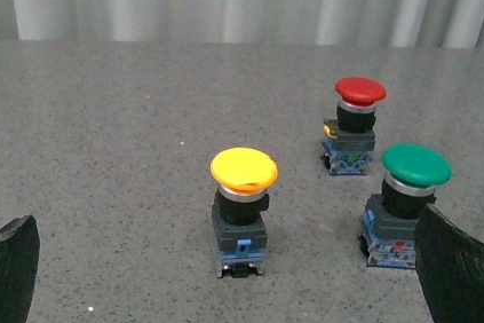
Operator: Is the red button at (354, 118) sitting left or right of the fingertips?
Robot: right
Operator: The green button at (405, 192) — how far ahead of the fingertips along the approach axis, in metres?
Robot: 0.134 m
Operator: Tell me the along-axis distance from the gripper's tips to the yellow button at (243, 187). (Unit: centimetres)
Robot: 12.5 cm
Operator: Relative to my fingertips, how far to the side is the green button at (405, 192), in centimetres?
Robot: right 12.5 cm
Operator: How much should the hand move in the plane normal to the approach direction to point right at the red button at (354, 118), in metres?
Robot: right 0.132 m, down 0.103 m
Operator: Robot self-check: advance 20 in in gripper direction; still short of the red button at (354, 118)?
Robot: nope
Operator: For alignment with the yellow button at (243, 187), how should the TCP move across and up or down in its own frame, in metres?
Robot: right 0.028 m, down 0.083 m
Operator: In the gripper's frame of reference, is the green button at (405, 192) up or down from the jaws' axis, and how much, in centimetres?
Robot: down 9.5 cm
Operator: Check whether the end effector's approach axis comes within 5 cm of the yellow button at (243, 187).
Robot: nope
